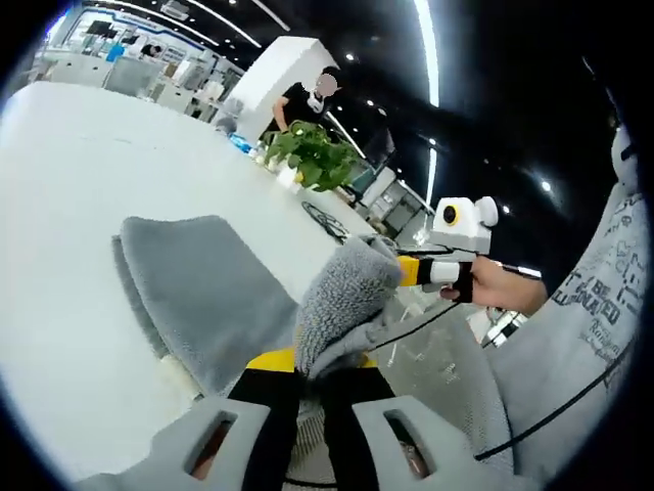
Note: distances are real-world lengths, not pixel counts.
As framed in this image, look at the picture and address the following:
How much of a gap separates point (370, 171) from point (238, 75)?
17.831 feet

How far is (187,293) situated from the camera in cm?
17.2

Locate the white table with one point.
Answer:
[61, 205]

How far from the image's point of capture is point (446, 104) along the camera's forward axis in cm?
233.5

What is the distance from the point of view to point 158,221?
20.4cm

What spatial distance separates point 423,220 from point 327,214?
5.436 metres

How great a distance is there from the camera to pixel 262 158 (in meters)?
0.864

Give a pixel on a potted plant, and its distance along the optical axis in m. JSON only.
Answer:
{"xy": [312, 153], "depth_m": 0.749}

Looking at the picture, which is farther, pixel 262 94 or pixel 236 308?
pixel 262 94

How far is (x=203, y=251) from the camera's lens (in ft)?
0.755

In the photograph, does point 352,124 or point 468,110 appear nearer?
point 468,110

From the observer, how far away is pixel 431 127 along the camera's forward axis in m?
3.149

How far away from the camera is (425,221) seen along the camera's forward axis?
18.137 ft

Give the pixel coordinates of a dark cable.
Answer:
(327, 220)

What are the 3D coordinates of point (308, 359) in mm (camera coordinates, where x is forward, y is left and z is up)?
(86, 5, -48)

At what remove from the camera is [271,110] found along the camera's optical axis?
8.919 feet

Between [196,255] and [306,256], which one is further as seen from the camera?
[306,256]

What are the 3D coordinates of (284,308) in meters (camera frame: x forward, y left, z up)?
(0.259, 0.043, -0.073)

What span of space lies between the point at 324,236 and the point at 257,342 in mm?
517

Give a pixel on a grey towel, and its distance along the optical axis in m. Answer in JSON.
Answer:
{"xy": [209, 292], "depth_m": 0.194}

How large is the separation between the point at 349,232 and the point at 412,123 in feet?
12.520
